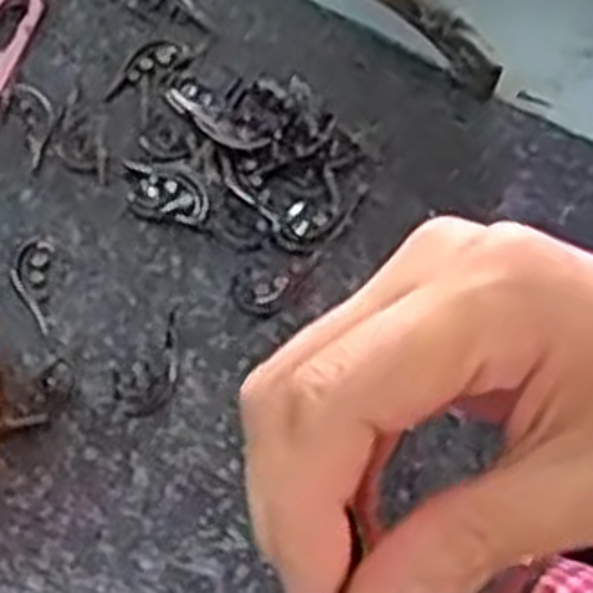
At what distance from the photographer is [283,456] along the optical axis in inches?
8.81

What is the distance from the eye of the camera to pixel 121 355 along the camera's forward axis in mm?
451

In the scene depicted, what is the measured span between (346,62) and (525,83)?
0.231 ft

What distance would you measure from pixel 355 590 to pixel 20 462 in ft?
0.756

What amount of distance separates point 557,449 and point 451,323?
0.119ft

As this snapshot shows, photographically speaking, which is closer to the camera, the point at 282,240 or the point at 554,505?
the point at 554,505

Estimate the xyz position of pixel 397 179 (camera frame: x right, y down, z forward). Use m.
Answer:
(0.038, -0.044, 0.485)

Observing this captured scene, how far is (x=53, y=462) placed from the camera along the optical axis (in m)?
0.433

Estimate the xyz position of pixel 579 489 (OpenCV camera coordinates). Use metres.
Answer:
(0.054, 0.037, 0.242)

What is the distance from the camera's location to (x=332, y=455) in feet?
0.730

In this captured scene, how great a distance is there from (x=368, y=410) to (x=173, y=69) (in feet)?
1.000

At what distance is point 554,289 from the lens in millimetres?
229

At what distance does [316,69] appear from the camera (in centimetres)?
50.3

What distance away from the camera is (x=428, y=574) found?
23.4cm

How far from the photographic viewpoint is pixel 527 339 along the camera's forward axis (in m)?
0.228

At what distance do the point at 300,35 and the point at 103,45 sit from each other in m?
0.079

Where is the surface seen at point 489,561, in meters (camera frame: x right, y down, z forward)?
(0.036, 0.050, 0.237)

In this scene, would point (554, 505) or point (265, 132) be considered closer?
point (554, 505)

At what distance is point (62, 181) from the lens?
0.479m

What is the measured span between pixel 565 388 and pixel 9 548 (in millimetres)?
247
